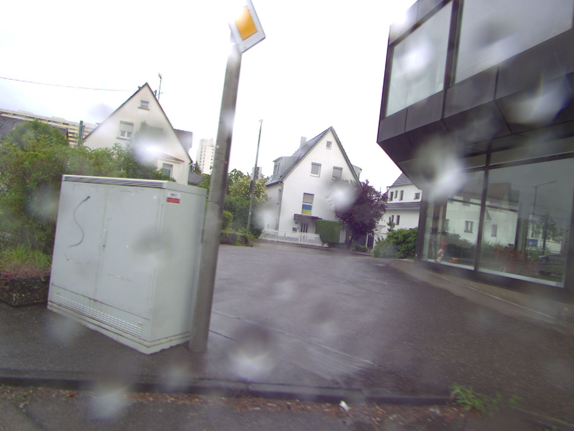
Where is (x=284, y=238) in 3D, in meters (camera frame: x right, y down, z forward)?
(-0.18, 1.91, 30.53)

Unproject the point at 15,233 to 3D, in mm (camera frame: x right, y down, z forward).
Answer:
(-3656, 234, 4899)

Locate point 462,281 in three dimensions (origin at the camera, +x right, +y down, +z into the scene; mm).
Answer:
(4237, 1534, 8369)

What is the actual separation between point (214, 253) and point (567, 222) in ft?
62.2

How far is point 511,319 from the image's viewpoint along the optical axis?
231 inches

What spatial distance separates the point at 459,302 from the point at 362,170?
30.7m

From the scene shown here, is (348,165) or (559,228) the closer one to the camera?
(559,228)

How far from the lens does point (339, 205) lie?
104 feet

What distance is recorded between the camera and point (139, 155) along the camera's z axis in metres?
27.9

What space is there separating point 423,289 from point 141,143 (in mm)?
25051

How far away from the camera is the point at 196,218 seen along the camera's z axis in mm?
3530

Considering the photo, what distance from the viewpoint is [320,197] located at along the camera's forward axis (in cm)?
3448

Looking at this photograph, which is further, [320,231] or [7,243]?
[320,231]

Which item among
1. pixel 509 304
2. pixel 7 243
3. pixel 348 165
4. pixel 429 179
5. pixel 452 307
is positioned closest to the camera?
pixel 7 243

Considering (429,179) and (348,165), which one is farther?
(348,165)

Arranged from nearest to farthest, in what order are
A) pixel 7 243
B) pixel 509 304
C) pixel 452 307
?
pixel 7 243 < pixel 452 307 < pixel 509 304

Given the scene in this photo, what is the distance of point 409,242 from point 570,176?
5755 mm

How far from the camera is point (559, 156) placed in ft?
21.1

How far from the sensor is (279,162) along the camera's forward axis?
122ft

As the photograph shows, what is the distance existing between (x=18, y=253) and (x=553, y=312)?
27.9 ft

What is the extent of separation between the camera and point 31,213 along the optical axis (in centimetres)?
500

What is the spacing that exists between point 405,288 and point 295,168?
88.2 feet

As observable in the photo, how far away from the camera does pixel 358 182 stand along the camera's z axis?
3551 cm
